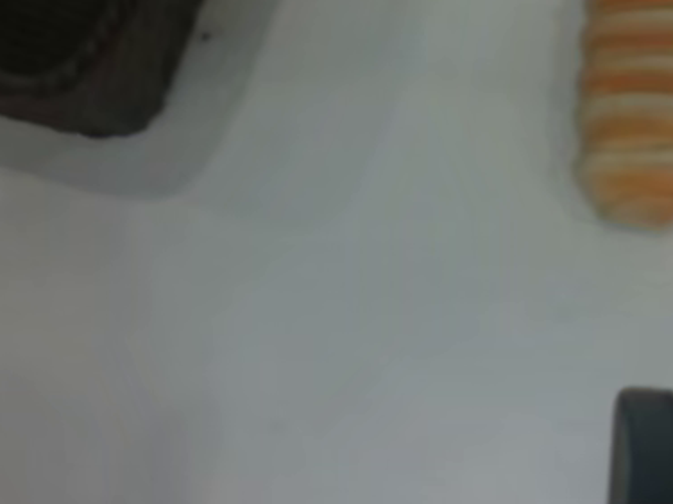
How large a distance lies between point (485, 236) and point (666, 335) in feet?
0.265

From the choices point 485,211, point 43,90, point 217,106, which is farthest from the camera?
point 217,106

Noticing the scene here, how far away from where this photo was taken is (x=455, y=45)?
466 millimetres

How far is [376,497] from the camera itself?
42.1 centimetres

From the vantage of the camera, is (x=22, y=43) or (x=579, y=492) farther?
(x=22, y=43)

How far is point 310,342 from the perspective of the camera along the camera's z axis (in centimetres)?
44.2

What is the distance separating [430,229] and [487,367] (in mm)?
61

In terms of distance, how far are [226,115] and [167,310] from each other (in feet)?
0.291

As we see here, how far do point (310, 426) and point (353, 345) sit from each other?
35 mm

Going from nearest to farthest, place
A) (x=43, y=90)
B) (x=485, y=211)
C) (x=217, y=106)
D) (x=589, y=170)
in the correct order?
(x=43, y=90) < (x=589, y=170) < (x=485, y=211) < (x=217, y=106)

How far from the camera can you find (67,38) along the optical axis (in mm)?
483

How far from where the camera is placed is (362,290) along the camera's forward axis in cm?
44.4

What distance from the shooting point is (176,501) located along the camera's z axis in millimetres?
435

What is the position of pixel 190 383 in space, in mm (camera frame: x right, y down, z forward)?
(-58, 53, 447)

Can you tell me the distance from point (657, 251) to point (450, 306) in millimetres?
85

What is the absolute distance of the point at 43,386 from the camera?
0.458m

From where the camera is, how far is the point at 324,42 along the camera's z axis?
478 mm

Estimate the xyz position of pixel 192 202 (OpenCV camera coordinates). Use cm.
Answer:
(-6.1, -2.1, 46.9)

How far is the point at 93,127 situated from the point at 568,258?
201 mm

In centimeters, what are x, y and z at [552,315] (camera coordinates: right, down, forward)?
(8.5, 2.5, 42.7)

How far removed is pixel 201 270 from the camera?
0.459 m

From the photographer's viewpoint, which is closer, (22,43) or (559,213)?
(559,213)
